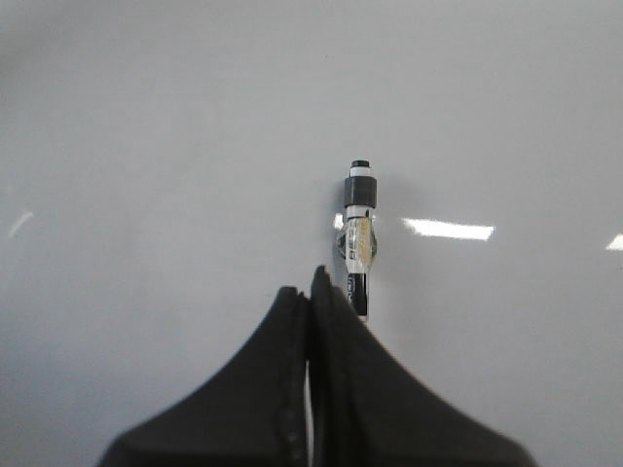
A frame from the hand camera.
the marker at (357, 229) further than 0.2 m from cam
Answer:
Yes.
